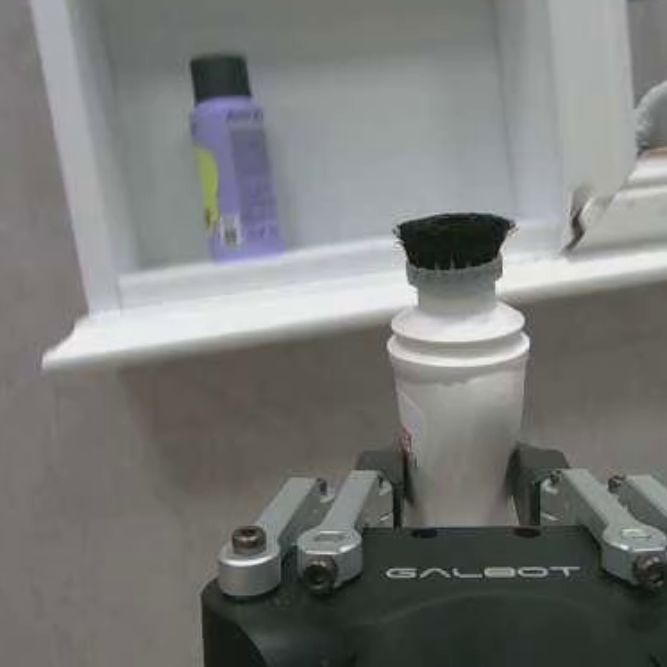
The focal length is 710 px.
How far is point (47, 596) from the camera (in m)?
0.495
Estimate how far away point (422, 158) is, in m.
0.503
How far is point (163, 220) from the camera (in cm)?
47.0
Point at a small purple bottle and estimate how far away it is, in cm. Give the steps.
Pixel: (227, 124)
Endpoints: (215, 53), (248, 256)
Span in pixels = √((248 − 215)² + (256 − 53)²) = 206 px
True span ≈ 12.1 cm
Distance = focal length × true span / span in pixels = 710 × 12.1 / 206 = 41.7 cm
